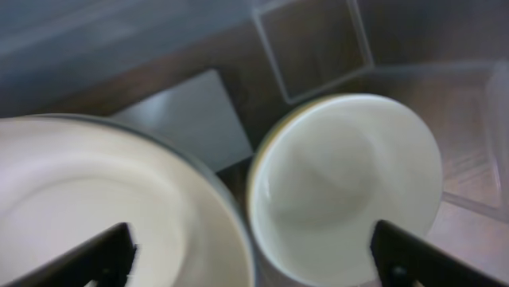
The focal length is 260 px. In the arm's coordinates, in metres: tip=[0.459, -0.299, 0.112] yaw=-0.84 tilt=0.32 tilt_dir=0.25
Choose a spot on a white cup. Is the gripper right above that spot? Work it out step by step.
White cup: at (342, 146)
Spot straight below the gripper: (233, 162)
Gap right in the picture ≈ 0.077 m
Gap up in the picture ≈ 0.017 m
Picture right, in the arm's axes = (cos(yaw), sin(yaw)) = (cos(-0.84), sin(-0.84)) = (0.667, -0.745)
Picture up, in the arm's axes = (-sin(yaw), cos(yaw)) = (0.745, 0.667)
Move = gap right · picture right + gap up · picture up = 0.077 · (0.667, -0.745) + 0.017 · (0.745, 0.667) = (0.064, -0.046) m
Target = tip + move = (0.459, -0.299) + (0.064, -0.046) = (0.523, -0.345) m
Distance to move = √(0.064² + (-0.046)²) = 0.079 m
Lined up (within 0.02 m)? 0.079 ≥ 0.02, so no
